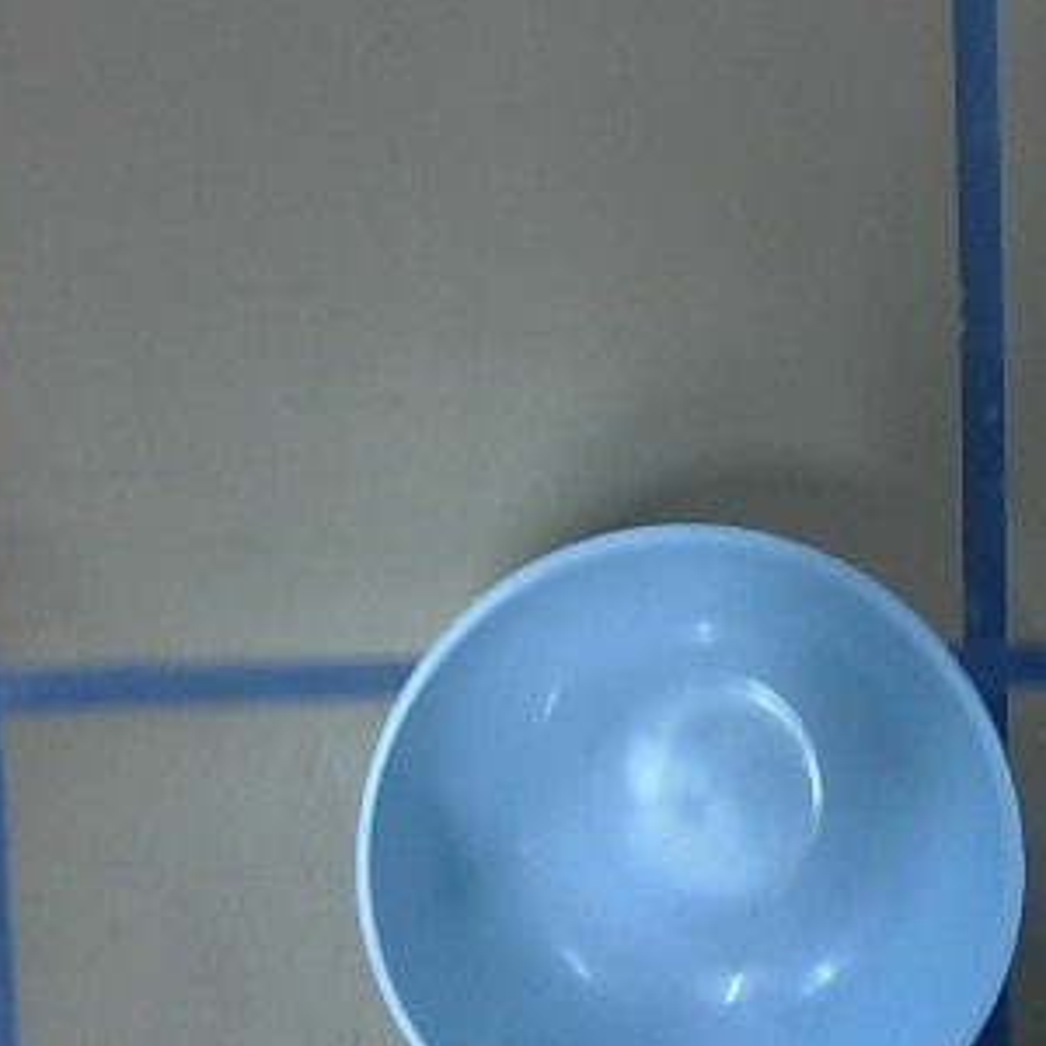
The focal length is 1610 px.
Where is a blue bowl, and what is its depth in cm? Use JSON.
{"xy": [695, 849], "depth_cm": 33.4}
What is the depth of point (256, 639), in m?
0.341
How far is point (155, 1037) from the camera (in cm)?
35.0
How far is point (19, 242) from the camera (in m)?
0.334
